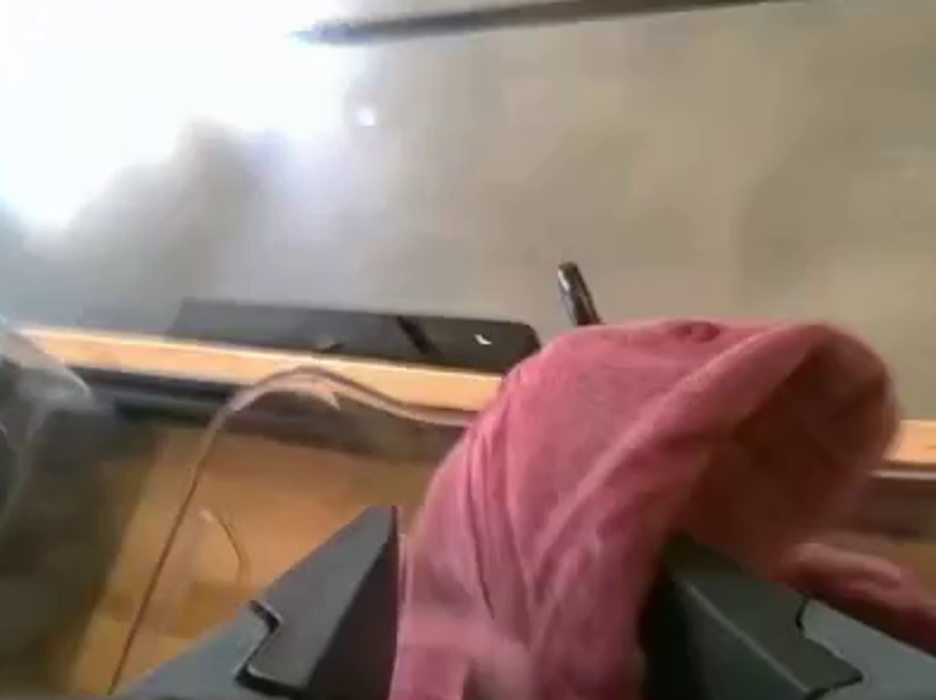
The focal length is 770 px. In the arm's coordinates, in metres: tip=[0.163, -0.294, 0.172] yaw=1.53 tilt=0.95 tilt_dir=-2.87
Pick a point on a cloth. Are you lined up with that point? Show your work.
Cloth: at (697, 428)
Spot straight below the gripper: (514, 535)
Offset right in the picture ≈ 0.027 m
Offset up in the picture ≈ 0.005 m
Picture right, in the arm's axes = (cos(yaw), sin(yaw)) = (cos(1.53), sin(1.53)) = (0.041, 0.999)
Picture up, in the arm's axes = (-sin(yaw), cos(yaw)) = (-0.999, 0.041)
Move = offset right × picture right + offset up × picture up = 0.027 × (0.041, 0.999) + 0.005 × (-0.999, 0.041) = (-0.004, 0.027) m
Target = tip + move = (0.163, -0.294) + (-0.004, 0.027) = (0.159, -0.267) m
Distance to move = √((-0.004)² + 0.027²) = 0.027 m
Lined up (within 0.02 m)? 0.027 ≥ 0.02, so no
